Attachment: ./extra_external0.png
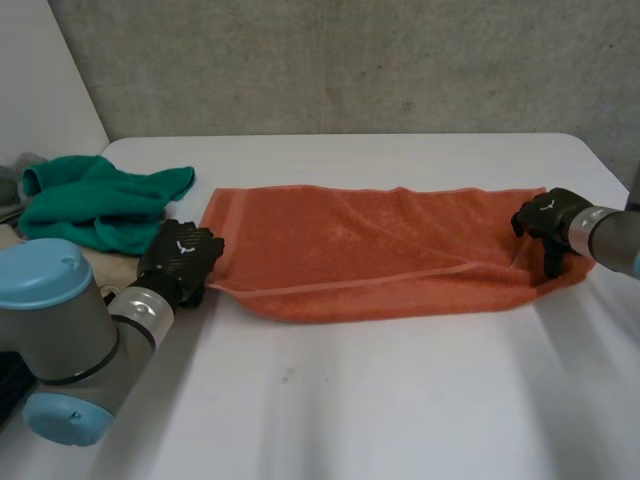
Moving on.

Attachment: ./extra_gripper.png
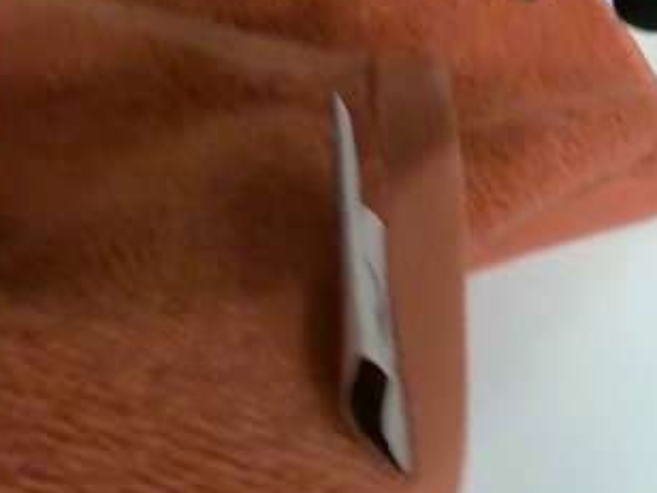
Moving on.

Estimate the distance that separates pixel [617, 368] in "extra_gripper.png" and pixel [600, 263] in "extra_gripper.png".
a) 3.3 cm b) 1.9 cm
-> a
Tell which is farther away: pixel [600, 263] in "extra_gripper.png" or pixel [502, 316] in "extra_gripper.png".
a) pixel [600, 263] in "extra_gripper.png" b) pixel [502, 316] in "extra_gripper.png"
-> a
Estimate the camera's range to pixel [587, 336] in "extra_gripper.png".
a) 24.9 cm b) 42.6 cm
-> a
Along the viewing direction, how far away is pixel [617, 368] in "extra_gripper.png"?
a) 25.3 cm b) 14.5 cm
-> a
